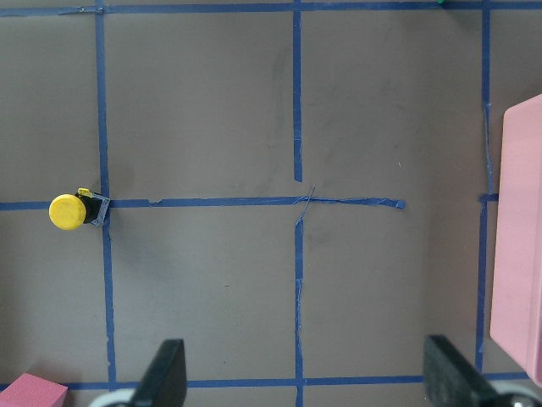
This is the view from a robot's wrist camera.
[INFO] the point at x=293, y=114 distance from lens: 48.4 cm
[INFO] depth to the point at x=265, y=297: 50.1 cm
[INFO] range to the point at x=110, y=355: 50.6 cm
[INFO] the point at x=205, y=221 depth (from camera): 49.3 cm
